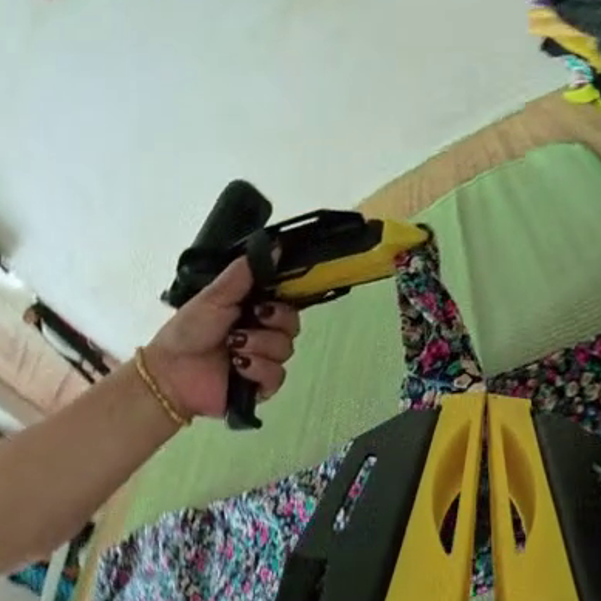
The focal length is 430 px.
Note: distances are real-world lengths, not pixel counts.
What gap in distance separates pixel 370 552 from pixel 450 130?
1.083m

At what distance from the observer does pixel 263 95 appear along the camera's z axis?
41.74 inches

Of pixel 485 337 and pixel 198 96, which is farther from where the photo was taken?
pixel 198 96

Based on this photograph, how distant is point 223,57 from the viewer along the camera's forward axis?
3.364 ft

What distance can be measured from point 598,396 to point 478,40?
0.884 metres

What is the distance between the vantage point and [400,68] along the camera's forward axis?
0.948 m

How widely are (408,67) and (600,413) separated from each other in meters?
0.909

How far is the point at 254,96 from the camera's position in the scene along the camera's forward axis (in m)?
1.066

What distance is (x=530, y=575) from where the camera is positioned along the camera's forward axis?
0.055m

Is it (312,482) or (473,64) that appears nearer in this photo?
(312,482)

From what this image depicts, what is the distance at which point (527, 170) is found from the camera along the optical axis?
660mm

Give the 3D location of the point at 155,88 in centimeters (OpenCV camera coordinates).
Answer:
(-39.9, -53.4, 109.9)

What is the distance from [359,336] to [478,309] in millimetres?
230

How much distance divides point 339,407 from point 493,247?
0.307 metres

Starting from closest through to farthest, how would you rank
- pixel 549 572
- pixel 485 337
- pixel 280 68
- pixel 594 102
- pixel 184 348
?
pixel 549 572, pixel 184 348, pixel 485 337, pixel 594 102, pixel 280 68

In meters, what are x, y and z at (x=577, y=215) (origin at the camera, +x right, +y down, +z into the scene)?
(0.334, -0.125, 0.483)

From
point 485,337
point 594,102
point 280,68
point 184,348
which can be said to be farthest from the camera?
point 280,68

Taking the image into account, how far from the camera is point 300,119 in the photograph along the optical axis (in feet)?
3.524

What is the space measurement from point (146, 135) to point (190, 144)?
0.134 meters

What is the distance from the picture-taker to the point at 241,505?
1.927 feet

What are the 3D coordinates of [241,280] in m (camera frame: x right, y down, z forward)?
(-0.037, -0.013, 0.292)

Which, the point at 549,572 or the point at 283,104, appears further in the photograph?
the point at 283,104

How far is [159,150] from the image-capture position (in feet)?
3.926
